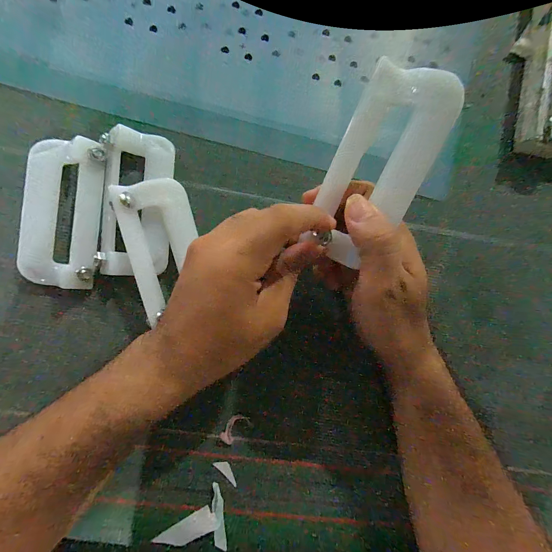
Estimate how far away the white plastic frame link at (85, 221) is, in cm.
23.0
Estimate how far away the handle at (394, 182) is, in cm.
18.0
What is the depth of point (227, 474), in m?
0.244
